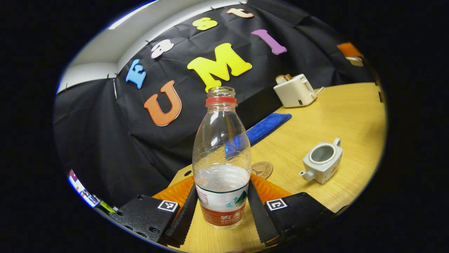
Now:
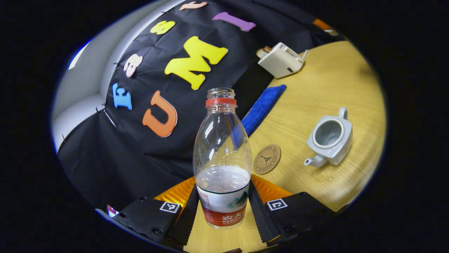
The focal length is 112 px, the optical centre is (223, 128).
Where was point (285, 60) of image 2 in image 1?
[300, 92]
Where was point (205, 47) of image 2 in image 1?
[233, 57]
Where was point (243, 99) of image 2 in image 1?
[247, 117]
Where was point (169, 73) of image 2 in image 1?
[191, 69]
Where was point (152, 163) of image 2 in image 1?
[136, 147]
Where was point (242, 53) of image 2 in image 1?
[263, 74]
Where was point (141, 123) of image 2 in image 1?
[143, 104]
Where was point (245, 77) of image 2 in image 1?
[257, 96]
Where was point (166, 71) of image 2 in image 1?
[188, 66]
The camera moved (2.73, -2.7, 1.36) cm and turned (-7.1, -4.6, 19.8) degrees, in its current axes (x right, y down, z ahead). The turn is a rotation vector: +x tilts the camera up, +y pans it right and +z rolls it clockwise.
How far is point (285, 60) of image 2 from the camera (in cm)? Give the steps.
Match in image 1: (300, 92)
Lens distortion: too large to triangulate
Estimated depth: about 32.0 cm
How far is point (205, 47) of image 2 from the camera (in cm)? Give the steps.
Match in image 1: (233, 57)
Lens distortion: too large to triangulate
Estimated depth: about 47.9 cm
